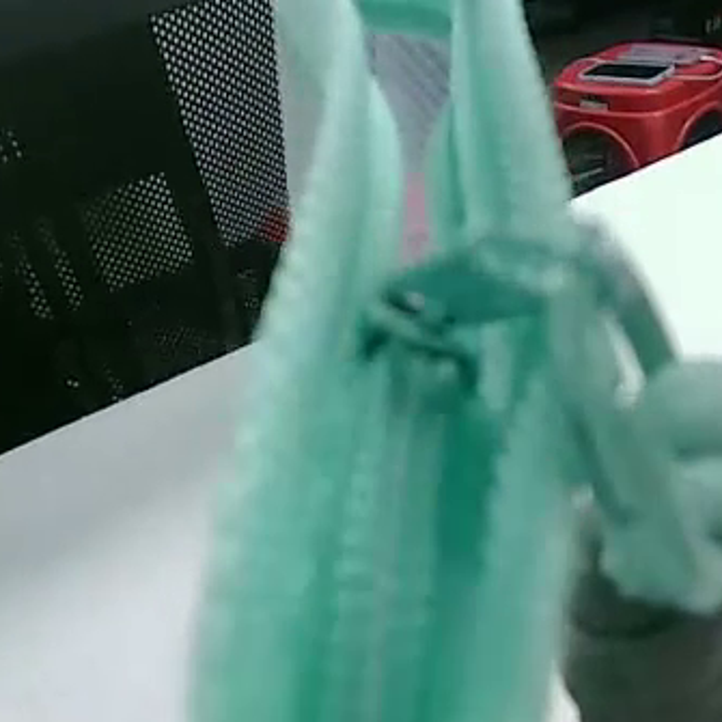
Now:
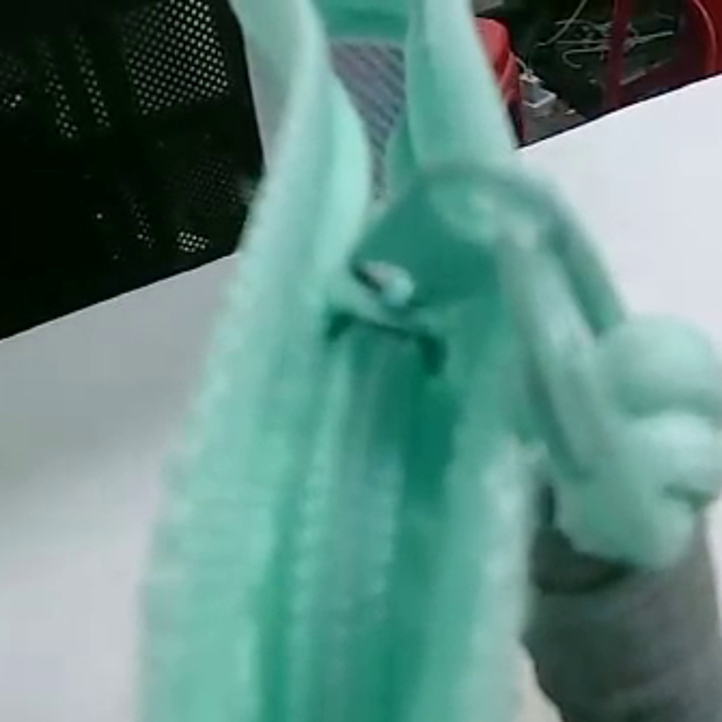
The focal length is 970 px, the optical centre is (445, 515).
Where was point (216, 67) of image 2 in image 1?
[180, 241]
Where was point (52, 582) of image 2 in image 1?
[30, 690]
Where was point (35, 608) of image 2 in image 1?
[14, 715]
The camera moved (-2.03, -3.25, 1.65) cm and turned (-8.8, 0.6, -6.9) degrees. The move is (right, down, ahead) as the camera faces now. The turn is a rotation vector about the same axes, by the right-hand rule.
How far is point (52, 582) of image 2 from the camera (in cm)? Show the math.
In image 1: (30, 690)
Lens distortion: small
Corrected for the turn = (30, 690) rotated by (8.8, -0.6, 6.9) degrees = (14, 489)
Shift in y = 489 − 582 = -93 px
Pixels from centre = 489 − 515 = -26 px
Depth = (focal length × move down − pixels from centre × move ahead) ÷ shift = (970 × (-3.25) − (-26) × 1.65) ÷ (-93) = (-3152.5 − (-42.9)) ÷ (-93) = -3109.6 ÷ (-93) = 33.4 cm
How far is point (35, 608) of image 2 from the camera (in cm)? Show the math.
In image 1: (14, 715)
Lens distortion: small
Corrected for the turn = (14, 715) rotated by (8.8, -0.6, 6.9) degrees = (-3, 511)
Shift in y = 511 − 608 = -97 px
Pixels from centre = 511 − 515 = -4 px
Depth = (focal length × move down − pixels from centre × move ahead) ÷ shift = (970 × (-3.25) − (-4) × 1.65) ÷ (-97) = (-3152.5 − (-6.6)) ÷ (-97) = -3145.9 ÷ (-97) = 32.4 cm
